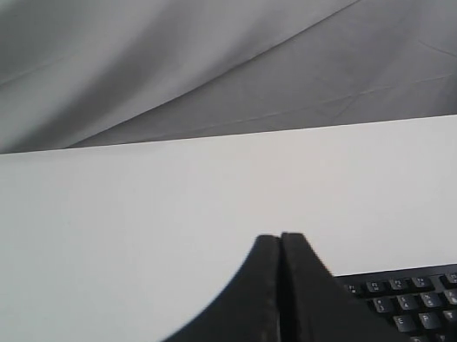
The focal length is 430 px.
TCP centering move for the keyboard near <433, 313>	right by 12cm and down by 15cm
